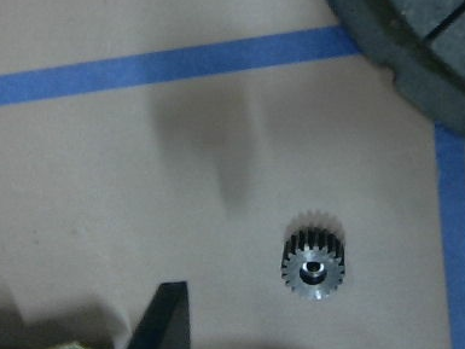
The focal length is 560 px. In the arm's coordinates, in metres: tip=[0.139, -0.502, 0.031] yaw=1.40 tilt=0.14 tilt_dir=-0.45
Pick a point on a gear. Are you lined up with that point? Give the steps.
Gear: at (314, 254)
Going straight down, the gripper lands at: (343, 237)
Offset right in the image: about -0.010 m
Offset up in the image: about -0.003 m
Image right, in the arm's axes = (cos(yaw), sin(yaw)) = (cos(1.40), sin(1.40)) = (0.170, 0.985)
Image up, in the arm's axes = (-sin(yaw), cos(yaw)) = (-0.985, 0.170)
Move = offset right * image right + offset up * image up = -0.010 * (0.170, 0.985) + (-0.003) * (-0.985, 0.170) = (0.001, -0.010) m
Goal = tip + move = (0.139, -0.502) + (0.001, -0.010) = (0.140, -0.512) m
Distance to move = sqrt(0.001^2 + (-0.010)^2) = 0.010 m
Lined up (within 0.02 m)? 0.010 < 0.02, so yes
